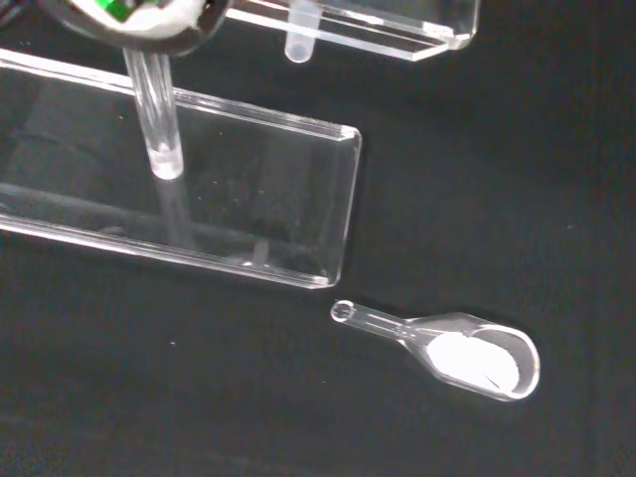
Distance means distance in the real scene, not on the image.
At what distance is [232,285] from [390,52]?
18.1 cm

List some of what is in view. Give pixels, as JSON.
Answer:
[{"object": "clear scoop", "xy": [468, 353]}]

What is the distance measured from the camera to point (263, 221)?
0.323 metres

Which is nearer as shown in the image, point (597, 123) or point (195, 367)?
point (195, 367)

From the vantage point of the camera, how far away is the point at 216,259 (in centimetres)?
31.1

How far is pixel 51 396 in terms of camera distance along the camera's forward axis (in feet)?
0.911

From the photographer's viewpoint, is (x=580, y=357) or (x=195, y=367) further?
(x=580, y=357)

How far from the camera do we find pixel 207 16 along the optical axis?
6.24 inches

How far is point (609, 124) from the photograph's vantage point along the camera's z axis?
1.252 feet

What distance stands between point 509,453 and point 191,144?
0.750ft

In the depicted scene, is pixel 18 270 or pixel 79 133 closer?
pixel 18 270

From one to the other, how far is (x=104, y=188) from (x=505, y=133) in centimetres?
23.1

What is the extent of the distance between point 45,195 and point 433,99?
0.224m

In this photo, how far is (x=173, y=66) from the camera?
13.70 inches

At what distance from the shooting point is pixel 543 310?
13.02 inches

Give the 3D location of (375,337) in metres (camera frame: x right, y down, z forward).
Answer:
(0.028, 0.050, 0.311)

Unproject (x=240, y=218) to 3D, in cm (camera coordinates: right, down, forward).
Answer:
(-4.2, -1.1, 32.1)

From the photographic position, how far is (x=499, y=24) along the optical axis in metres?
0.396
